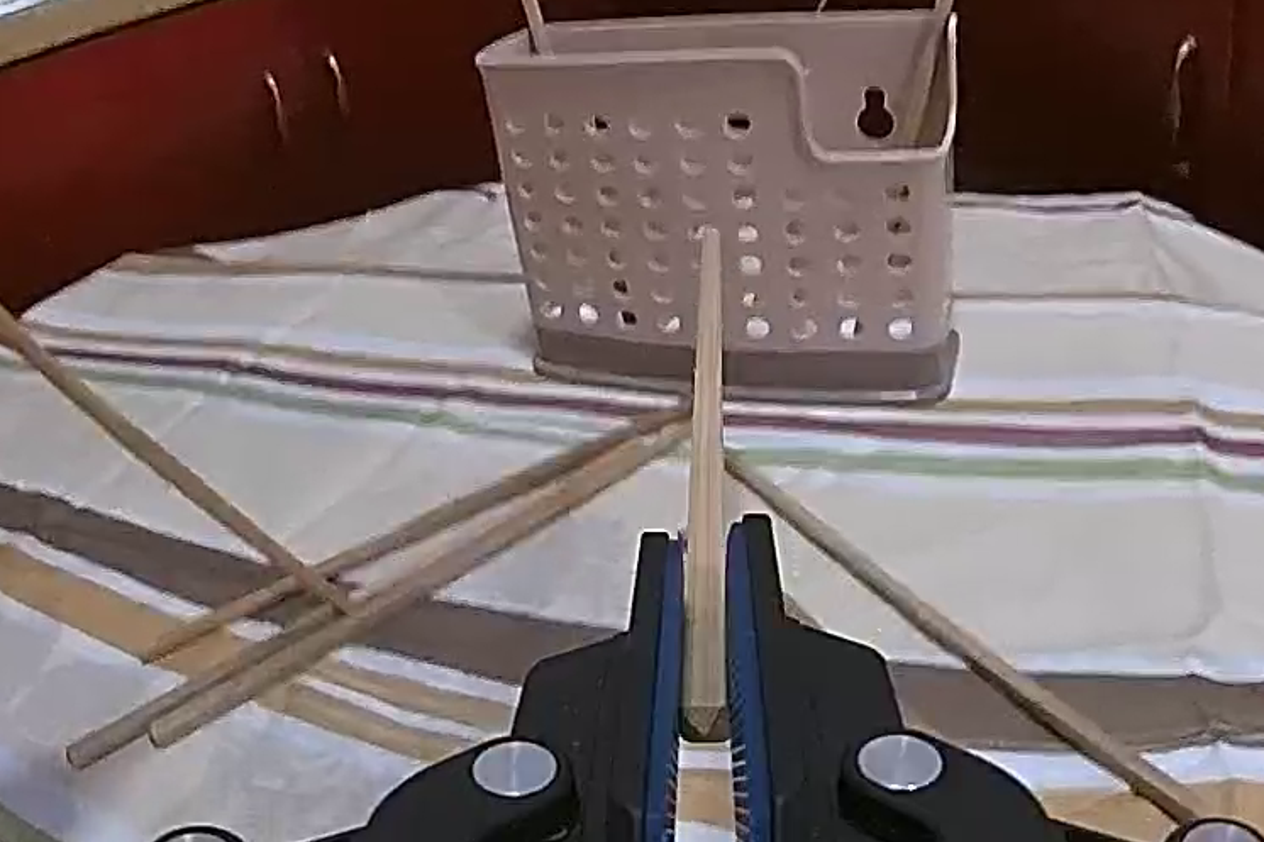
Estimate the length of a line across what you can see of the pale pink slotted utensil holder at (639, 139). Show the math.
True size ≈ 17.7 cm
Edges: (510, 206), (948, 206)
Apparent size = 948 - 510 = 438 px
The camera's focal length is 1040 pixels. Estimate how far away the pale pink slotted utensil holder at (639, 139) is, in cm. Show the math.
Depth = focal length * true size / apparent size = 1040 * 17.7 / 438 = 42.0 cm
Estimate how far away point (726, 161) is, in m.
0.38
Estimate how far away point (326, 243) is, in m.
0.69
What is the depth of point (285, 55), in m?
0.90
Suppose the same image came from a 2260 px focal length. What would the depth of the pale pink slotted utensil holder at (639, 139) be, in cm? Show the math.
Depth = focal length * true size / apparent size = 2260 * 17.7 / 438 = 91.3 cm
